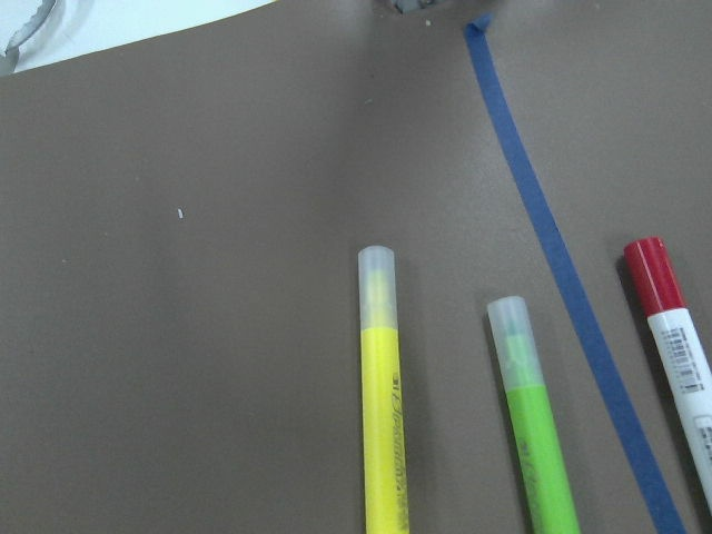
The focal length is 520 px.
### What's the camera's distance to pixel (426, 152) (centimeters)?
It's roughly 24.9 cm from the lens.

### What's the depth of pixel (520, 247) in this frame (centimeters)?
It's 23.0 cm away.

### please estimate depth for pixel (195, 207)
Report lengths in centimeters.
Roughly 24.9 cm from the viewpoint.

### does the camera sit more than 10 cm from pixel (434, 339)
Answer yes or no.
Yes.

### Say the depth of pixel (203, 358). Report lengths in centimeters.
Approximately 22.4 cm.

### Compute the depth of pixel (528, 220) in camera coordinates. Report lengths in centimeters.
Close to 23.4 cm.

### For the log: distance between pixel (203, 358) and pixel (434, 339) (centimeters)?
Estimated: 10.0 cm.

